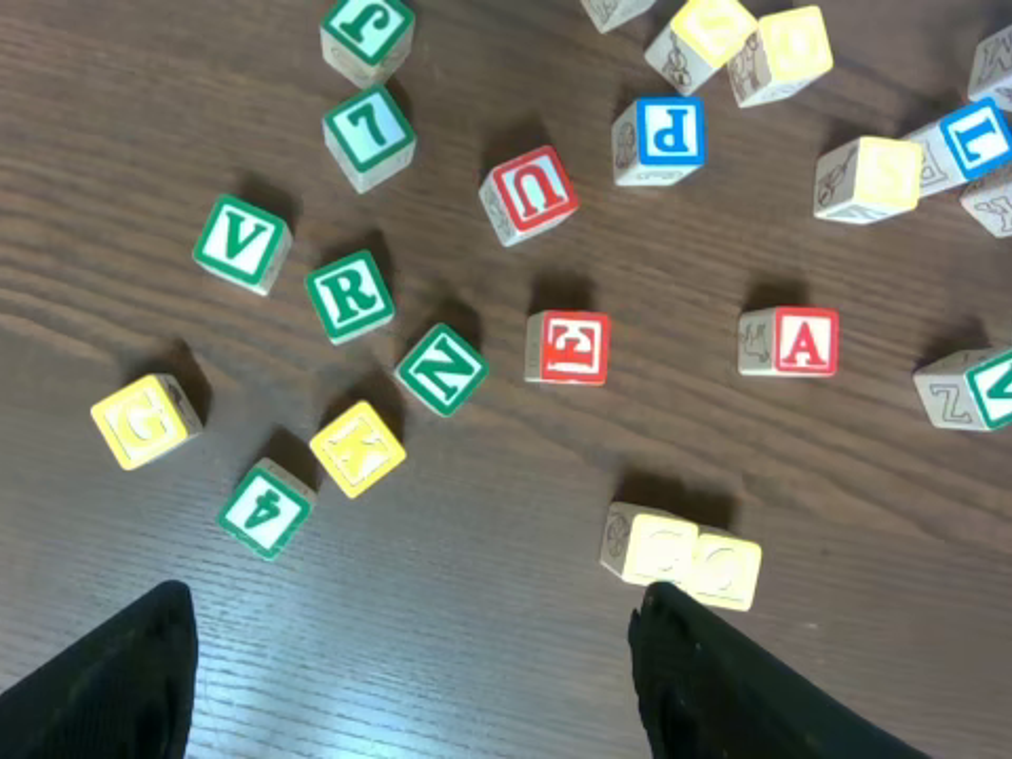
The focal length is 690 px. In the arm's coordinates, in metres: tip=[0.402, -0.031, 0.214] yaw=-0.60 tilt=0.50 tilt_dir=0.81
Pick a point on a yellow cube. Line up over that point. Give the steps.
Yellow cube: at (726, 570)
Where the gripper would land: (364, 478)
Gap right in the picture ≈ 0.157 m
Gap up in the picture ≈ -0.039 m
Picture right, in the arm's axes = (cos(yaw), sin(yaw)) = (cos(-0.60), sin(-0.60)) = (0.825, -0.565)
Picture up, in the arm's axes = (-sin(yaw), cos(yaw)) = (0.565, 0.825)
Move = gap right × picture right + gap up × picture up = 0.157 × (0.825, -0.565) + (-0.039) × (0.565, 0.825) = (0.107, -0.121) m
Target = tip + move = (0.402, -0.031) + (0.107, -0.121) = (0.509, -0.152) m
Distance to move = √(0.107² + (-0.121)²) = 0.162 m
Lined up to begin with (within 0.02 m)? 0.162 ≥ 0.02, so no
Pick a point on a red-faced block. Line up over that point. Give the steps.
Red-faced block: at (566, 334)
Where the gripper would land: (364, 478)
Gap right in the picture ≈ 0.084 m
Gap up in the picture ≈ 0.061 m
Picture right, in the arm's axes = (cos(yaw), sin(yaw)) = (cos(-0.60), sin(-0.60)) = (0.825, -0.565)
Picture up, in the arm's axes = (-sin(yaw), cos(yaw)) = (0.565, 0.825)
Move = gap right × picture right + gap up × picture up = 0.084 × (0.825, -0.565) + 0.061 × (0.565, 0.825) = (0.104, 0.003) m
Target = tip + move = (0.402, -0.031) + (0.104, 0.003) = (0.506, -0.028) m
Distance to move = √(0.104² + 0.003²) = 0.104 m
Lined up to begin with (within 0.02 m)? 0.104 ≥ 0.02, so no
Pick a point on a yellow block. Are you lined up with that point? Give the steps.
Yellow block: at (795, 43)
Where the gripper would land: (364, 478)
Gap right in the picture ≈ 0.187 m
Gap up in the picture ≈ 0.193 m
Picture right, in the arm's axes = (cos(yaw), sin(yaw)) = (cos(-0.60), sin(-0.60)) = (0.825, -0.565)
Picture up, in the arm's axes = (-sin(yaw), cos(yaw)) = (0.565, 0.825)
Move = gap right × picture right + gap up × picture up = 0.187 × (0.825, -0.565) + 0.193 × (0.565, 0.825) = (0.263, 0.054) m
Target = tip + move = (0.402, -0.031) + (0.263, 0.054) = (0.665, 0.023) m
Distance to move = √(0.263² + 0.054²) = 0.268 m
Lined up (within 0.02 m)? 0.268 ≥ 0.02, so no
